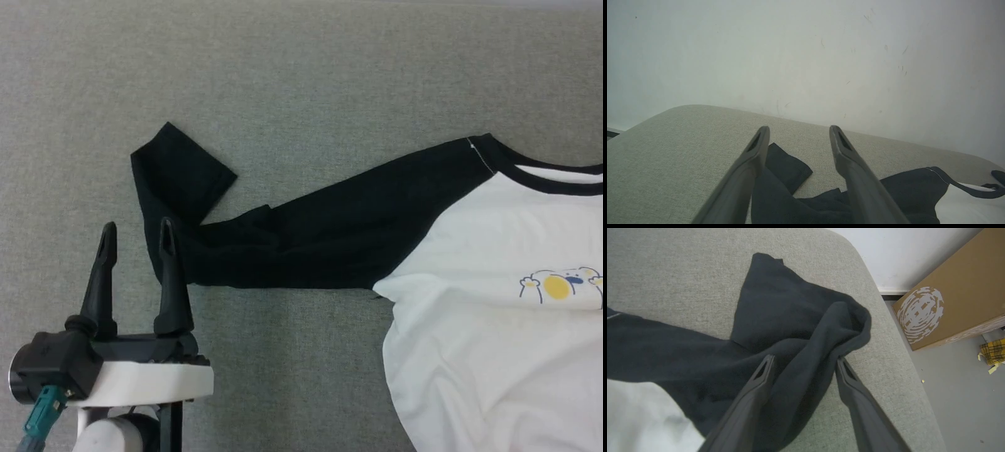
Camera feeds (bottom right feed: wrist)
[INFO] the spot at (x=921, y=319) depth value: 61 centimetres
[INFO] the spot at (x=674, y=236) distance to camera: 18 centimetres
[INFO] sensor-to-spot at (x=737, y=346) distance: 14 centimetres
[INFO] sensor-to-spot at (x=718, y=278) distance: 17 centimetres
